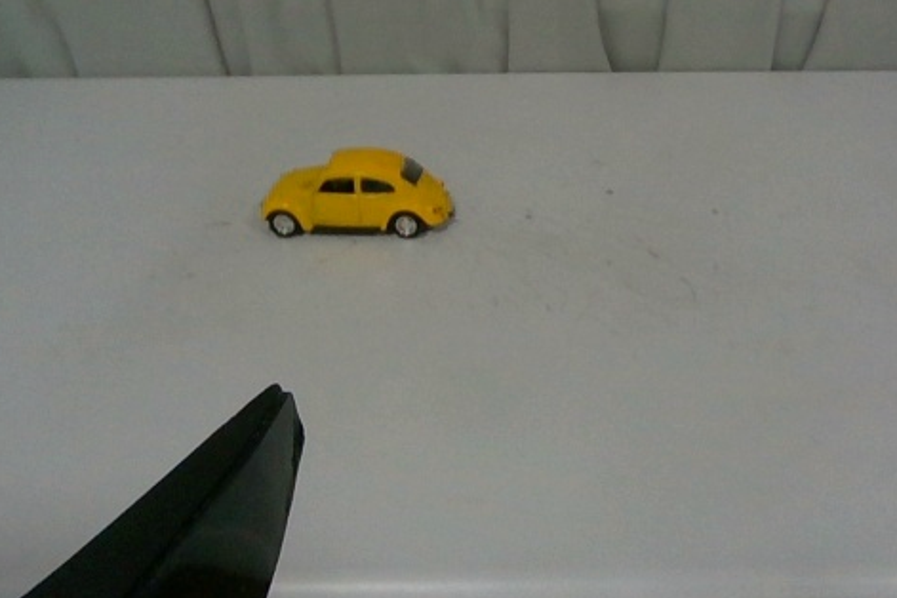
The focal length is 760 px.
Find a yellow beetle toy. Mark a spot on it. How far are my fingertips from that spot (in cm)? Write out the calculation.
Where the fingertips would meet: at (568, 391), depth ≈ 10.0 cm
Yellow beetle toy: at (358, 199), depth ≈ 45.4 cm
Ahead = object depth - fingertip depth = 45.4 - 10.0 = 35.4 cm
Right of the fingertips ≈ -9.8 cm
Down from the fingertips ≈ -3.5 cm
Total distance = √(ahead² + right² + down²) = √(35.4² + (-9.8)² + (-3.5)²) = 36.9 cm
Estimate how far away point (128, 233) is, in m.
0.530
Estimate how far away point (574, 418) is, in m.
0.391
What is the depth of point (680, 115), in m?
0.669
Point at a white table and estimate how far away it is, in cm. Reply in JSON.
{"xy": [699, 328], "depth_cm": 44.5}
